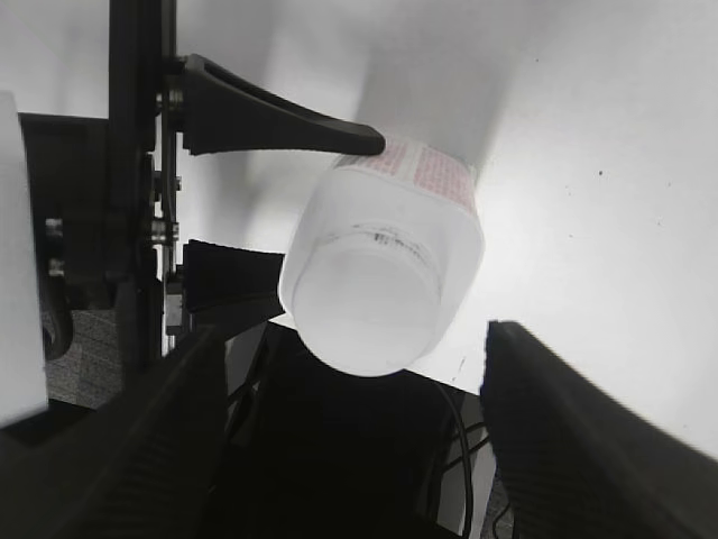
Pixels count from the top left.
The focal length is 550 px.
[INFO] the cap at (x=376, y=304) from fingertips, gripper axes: right 0.6 centimetres, up 0.2 centimetres and forward 2.3 centimetres
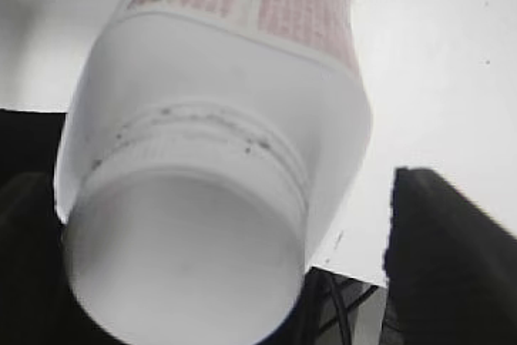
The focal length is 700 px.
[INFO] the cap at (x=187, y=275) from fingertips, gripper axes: left 0.6 centimetres, down 0.1 centimetres and back 1.2 centimetres
